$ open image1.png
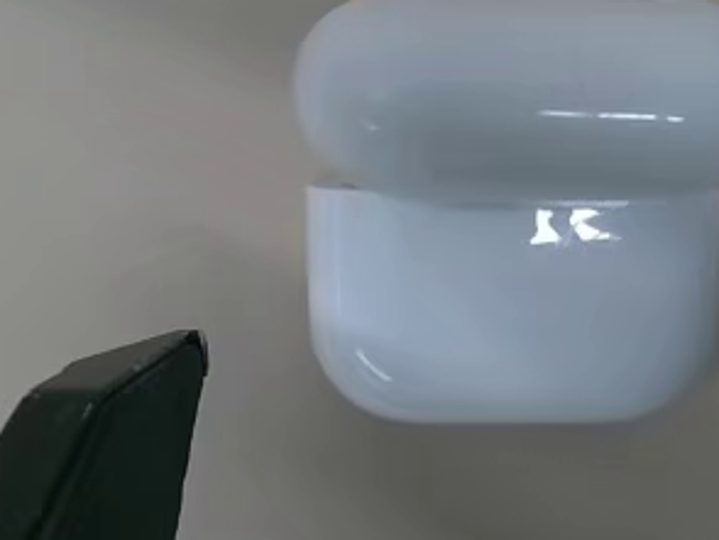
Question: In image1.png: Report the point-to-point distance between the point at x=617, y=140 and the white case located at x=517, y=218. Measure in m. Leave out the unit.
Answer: 0.014

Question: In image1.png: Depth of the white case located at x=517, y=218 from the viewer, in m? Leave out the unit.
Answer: 0.099

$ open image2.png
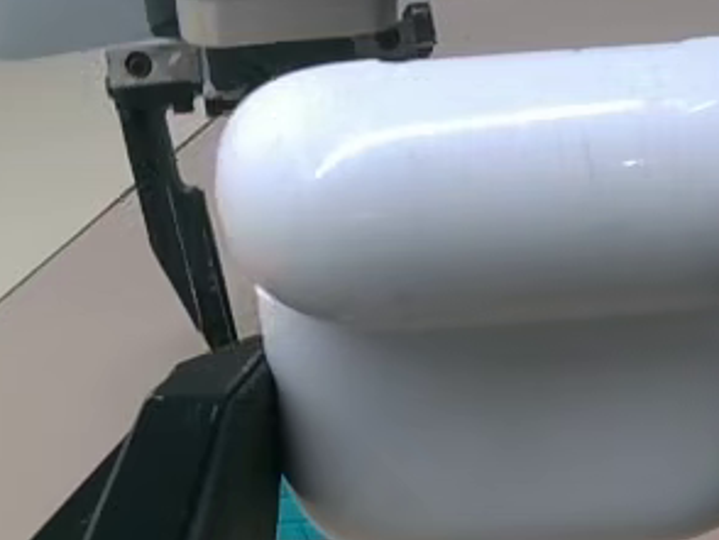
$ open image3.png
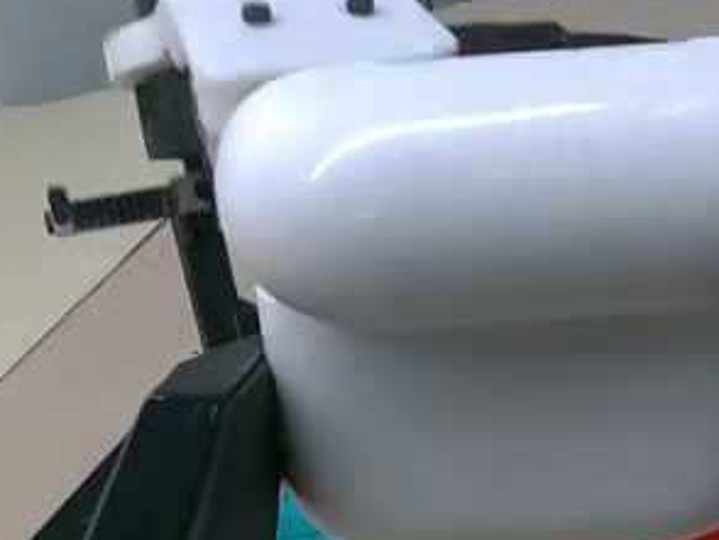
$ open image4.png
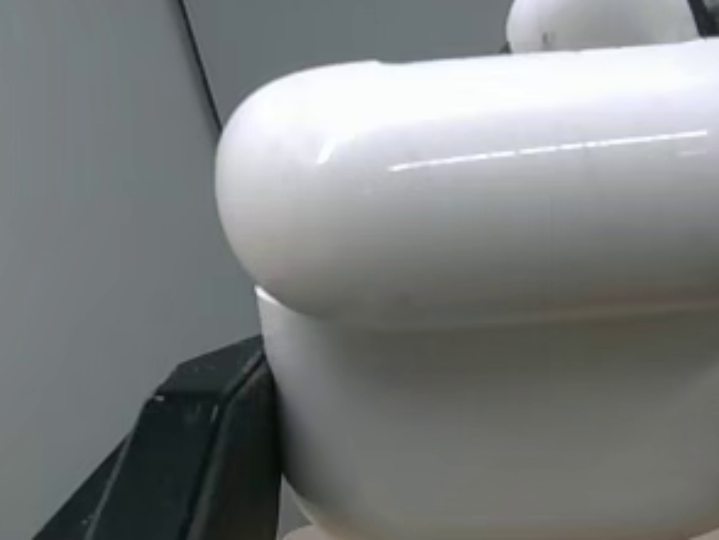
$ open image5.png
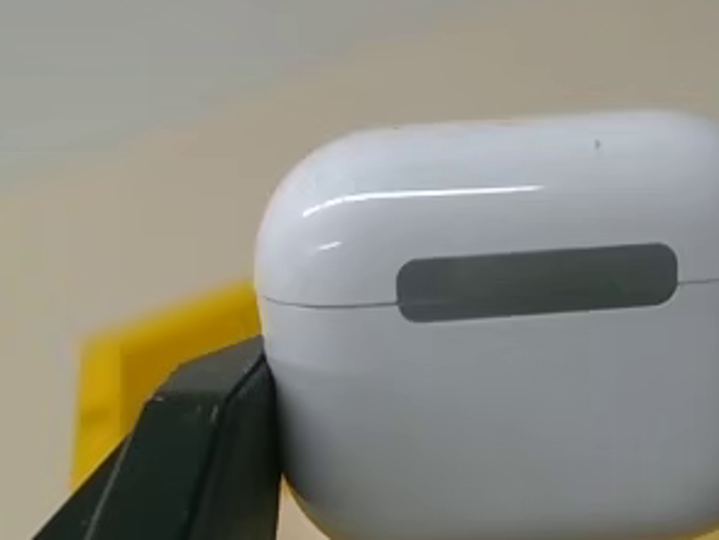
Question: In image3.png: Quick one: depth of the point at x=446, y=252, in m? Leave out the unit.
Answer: 0.073

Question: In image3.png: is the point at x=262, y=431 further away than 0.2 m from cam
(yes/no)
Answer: No

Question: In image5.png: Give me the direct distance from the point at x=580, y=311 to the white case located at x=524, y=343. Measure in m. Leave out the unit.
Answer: 0.006

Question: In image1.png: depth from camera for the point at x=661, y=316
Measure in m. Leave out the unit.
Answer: 0.101

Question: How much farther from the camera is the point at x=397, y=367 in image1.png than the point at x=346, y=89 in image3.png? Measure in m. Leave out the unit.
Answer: 0.028

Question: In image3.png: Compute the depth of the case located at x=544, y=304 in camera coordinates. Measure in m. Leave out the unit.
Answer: 0.076

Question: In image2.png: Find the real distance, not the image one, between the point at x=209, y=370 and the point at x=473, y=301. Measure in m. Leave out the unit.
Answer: 0.027

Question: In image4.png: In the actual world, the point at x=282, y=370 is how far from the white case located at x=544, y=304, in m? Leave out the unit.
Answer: 0.025

